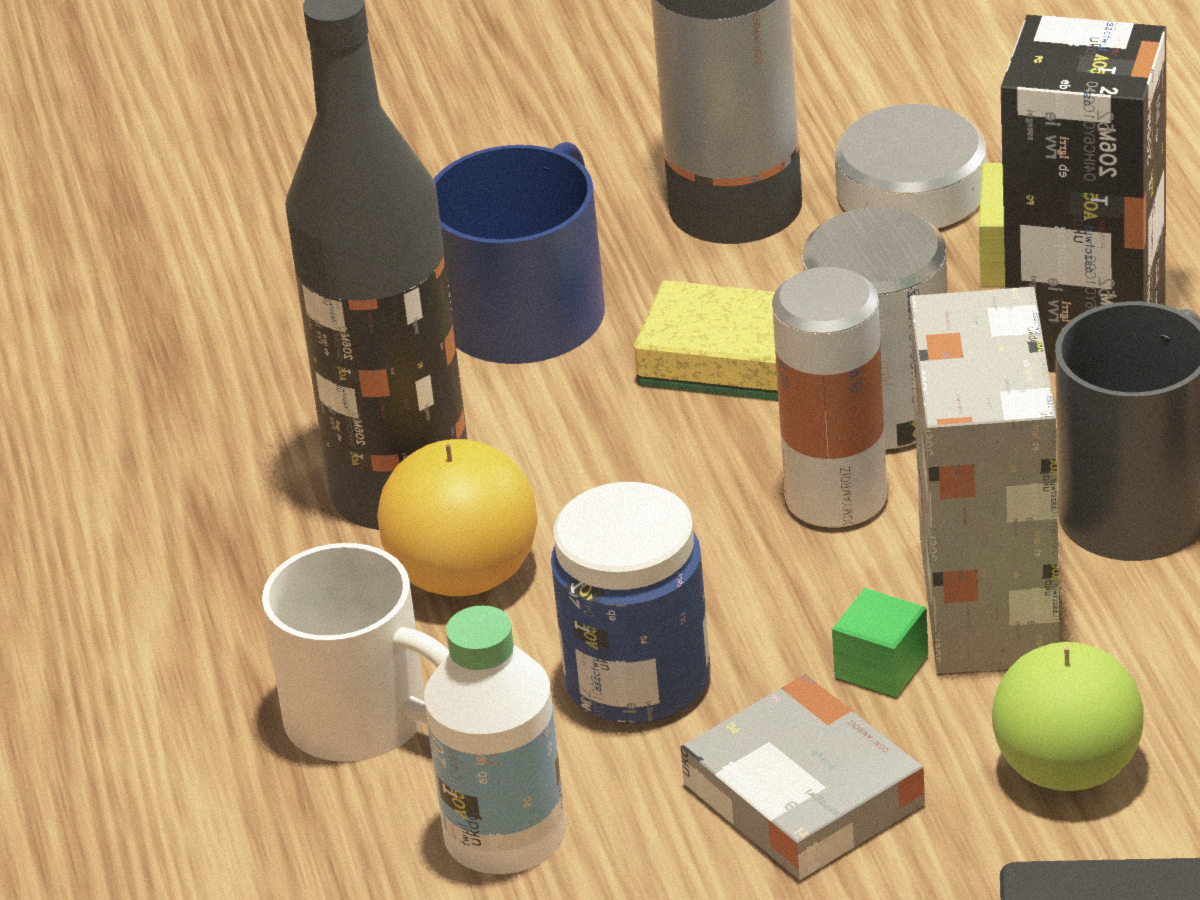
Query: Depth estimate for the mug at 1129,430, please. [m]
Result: It's roughly 2.1 meters from the lens.
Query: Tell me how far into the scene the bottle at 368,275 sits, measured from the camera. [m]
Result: Looks like 2.1 meters.
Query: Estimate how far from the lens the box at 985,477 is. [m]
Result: Around 2.0 meters.
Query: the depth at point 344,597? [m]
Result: About 2.1 meters from the camera.
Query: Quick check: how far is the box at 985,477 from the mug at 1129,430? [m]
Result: The distance is about 0.1 meters.
